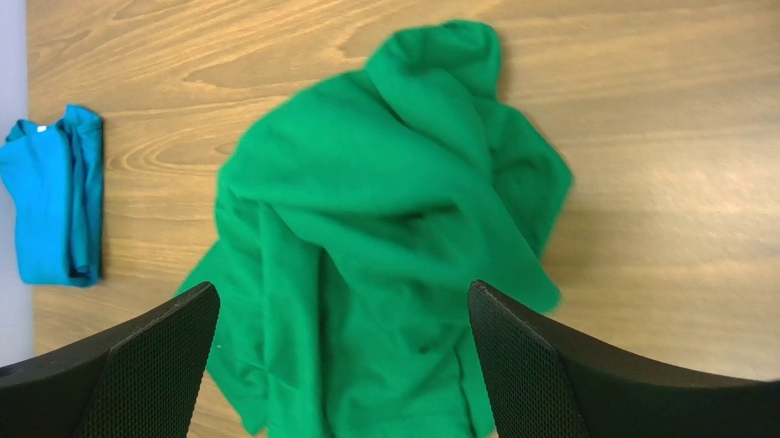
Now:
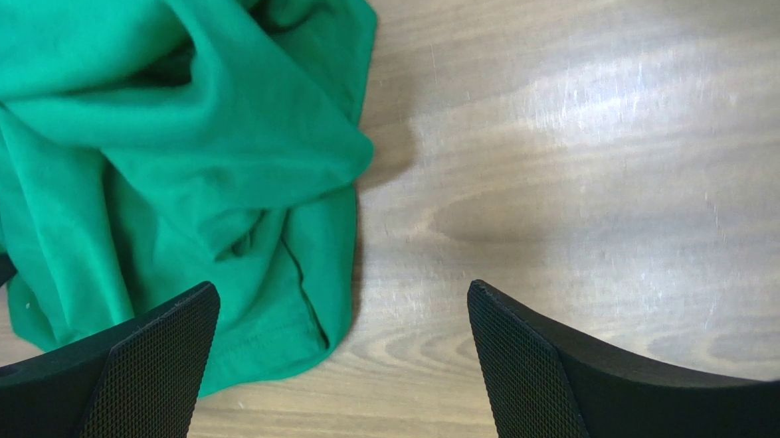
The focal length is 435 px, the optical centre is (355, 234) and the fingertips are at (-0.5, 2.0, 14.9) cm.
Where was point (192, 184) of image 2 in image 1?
[397, 289]
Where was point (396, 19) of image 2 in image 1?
[591, 183]
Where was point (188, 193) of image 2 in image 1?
[392, 296]
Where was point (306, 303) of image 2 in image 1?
[463, 398]
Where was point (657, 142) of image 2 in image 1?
out of view
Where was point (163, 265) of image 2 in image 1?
[347, 339]
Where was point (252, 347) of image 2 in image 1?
[406, 423]
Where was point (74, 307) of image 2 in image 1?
[273, 358]
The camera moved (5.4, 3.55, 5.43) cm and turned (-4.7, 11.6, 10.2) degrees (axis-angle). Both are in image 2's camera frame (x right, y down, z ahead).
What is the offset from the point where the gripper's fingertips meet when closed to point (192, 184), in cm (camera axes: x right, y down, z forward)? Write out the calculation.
In image 1: (397, 289)
Lens distortion: small
Without the rotation = (397, 289) rotated by (4.7, -11.6, -10.2) degrees = (315, 253)
Parallax in x = 315 − 192 = 123 px
Pixels from centre = 315 − 355 = -40 px
Depth = (focal length × move right − pixels from centre × move ahead) ÷ parallax = (435 × 5.4 − (-40) × 5.43) ÷ 123 = (2349 − (-217.2)) ÷ 123 = 2566.2 ÷ 123 = 20.9 cm
Right of the camera = (x − centre x) × depth ÷ focal length = (192 − 355) × 20.9 ÷ 435 = -7.8 cm
Down from the camera = (y − centre y) × depth ÷ focal length = (184 − 234) × 20.9 ÷ 435 = -2.4 cm
Offset = (right, down, depth) − fingertips = (-7.8, -2.4, 20.9) − (-0.5, 2.0, 14.9) = (-7.3, -4.4, 6.0) cm
If I closed now, would that point be between the fingertips? no
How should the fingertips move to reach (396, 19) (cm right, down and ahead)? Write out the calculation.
In image 1: (591, 183)
Lens distortion: small
Without the rotation = (591, 183) rotated by (4.7, -11.6, -10.2) degrees = (476, 121)
Parallax in y = 121 − 19 = 102 px
Pixels from centre = 121 − 234 = -113 px
Depth = (focal length × move down − pixels from centre × move ahead) ÷ parallax = (435 × 3.55 − (-113) × 5.43) ÷ 102 = (1544.25 − (-613.59)) ÷ 102 = 2157.84 ÷ 102 = 21.2 cm
Right of the camera = (x − centre x) × depth ÷ focal length = (396 − 355) × 21.2 ÷ 435 = 2.0 cm
Down from the camera = (y − centre y) × depth ÷ focal length = (19 − 234) × 21.2 ÷ 435 = -10.5 cm
Offset = (right, down, depth) − fingertips = (2.0, -10.5, 21.2) − (-0.5, 2.0, 14.9) = (2.5, -12.5, 6.3) cm
If I closed now, would that point be between the fingertips? no
